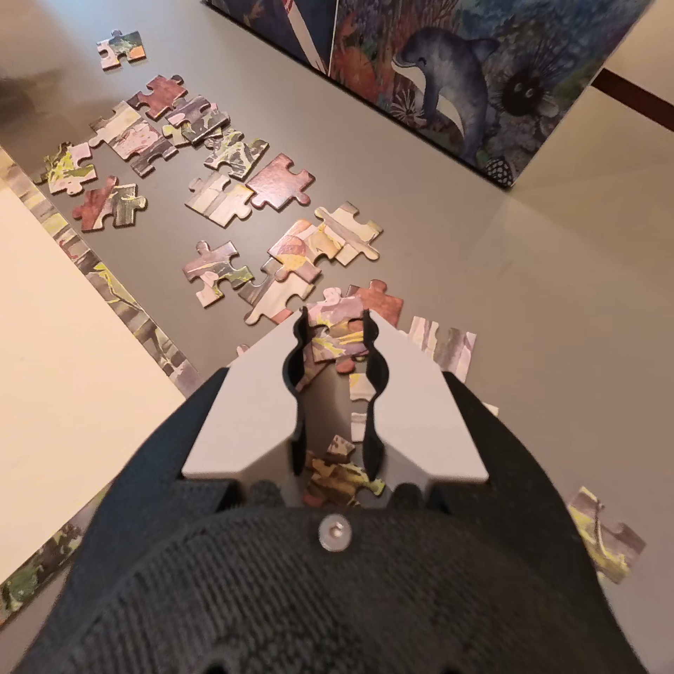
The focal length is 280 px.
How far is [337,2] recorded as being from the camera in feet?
0.565

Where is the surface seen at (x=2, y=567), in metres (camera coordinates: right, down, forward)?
(-0.161, 0.111, 0.136)

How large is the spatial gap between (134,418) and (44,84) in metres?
0.282

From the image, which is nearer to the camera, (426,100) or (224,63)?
(426,100)

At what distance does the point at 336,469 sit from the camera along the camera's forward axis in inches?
5.56

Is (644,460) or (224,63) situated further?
(224,63)

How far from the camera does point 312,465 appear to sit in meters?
0.142

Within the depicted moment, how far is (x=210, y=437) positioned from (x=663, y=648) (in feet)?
0.664

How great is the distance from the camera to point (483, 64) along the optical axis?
0.479 ft

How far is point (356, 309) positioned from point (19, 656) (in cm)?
22.4

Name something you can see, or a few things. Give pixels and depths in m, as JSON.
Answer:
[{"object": "puzzle board", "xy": [54, 328], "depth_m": 0.168}, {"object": "painted border strip", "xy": [120, 299], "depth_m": 0.172}]

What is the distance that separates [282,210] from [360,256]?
2.38 inches

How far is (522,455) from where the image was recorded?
2.65 inches

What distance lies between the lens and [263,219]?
0.599 ft

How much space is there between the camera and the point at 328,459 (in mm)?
143

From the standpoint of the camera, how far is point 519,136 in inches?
6.05

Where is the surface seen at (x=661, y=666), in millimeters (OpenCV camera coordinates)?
(133, 135, 116)

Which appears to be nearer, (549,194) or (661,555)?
(661,555)
